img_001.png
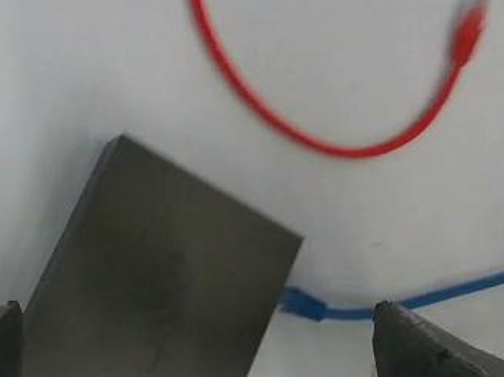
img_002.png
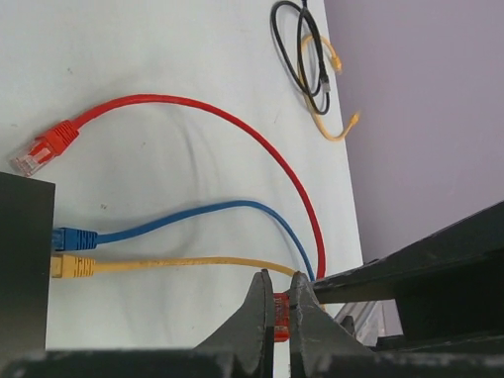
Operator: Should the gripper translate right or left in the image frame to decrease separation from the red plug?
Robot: left
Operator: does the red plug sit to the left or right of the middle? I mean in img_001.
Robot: right
